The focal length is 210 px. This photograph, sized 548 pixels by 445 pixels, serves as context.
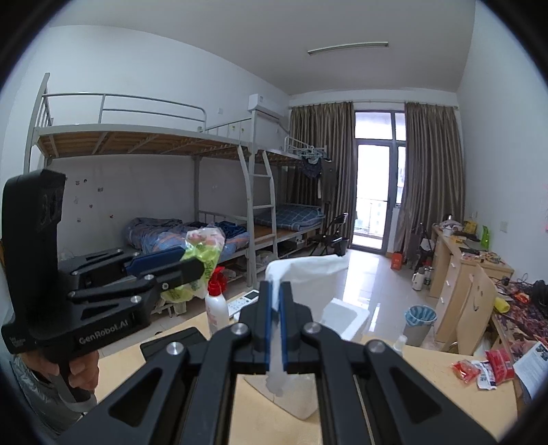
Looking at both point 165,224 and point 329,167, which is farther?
point 329,167

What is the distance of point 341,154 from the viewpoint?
3.474 meters

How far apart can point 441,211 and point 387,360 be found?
3665mm

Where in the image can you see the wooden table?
(446, 389)

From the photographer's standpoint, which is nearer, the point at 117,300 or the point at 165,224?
the point at 117,300

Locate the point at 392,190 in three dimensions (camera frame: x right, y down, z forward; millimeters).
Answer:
(2067, -756, 3213)

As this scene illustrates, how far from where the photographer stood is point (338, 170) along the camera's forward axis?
11.696 ft

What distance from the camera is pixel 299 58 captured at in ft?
7.815

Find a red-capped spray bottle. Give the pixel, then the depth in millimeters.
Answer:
(218, 305), 402 millimeters

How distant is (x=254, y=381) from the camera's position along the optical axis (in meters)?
0.317

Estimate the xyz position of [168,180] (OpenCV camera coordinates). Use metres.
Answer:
(-1.284, -0.643, 2.260)

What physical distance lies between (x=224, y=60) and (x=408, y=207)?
3.815 meters

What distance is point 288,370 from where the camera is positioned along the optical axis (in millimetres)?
68

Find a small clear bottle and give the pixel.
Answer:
(399, 342)

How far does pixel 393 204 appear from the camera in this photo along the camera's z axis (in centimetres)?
324.8

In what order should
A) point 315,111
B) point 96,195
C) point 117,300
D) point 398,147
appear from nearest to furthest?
point 117,300 < point 96,195 < point 398,147 < point 315,111

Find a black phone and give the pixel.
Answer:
(161, 343)

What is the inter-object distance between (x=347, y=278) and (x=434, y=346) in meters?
1.487

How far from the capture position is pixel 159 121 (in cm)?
200.1

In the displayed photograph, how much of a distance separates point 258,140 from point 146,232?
2514mm

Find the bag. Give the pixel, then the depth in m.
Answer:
(202, 250), 0.173 m

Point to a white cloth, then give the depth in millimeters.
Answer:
(301, 270), 144 millimeters

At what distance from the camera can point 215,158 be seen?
2791 mm
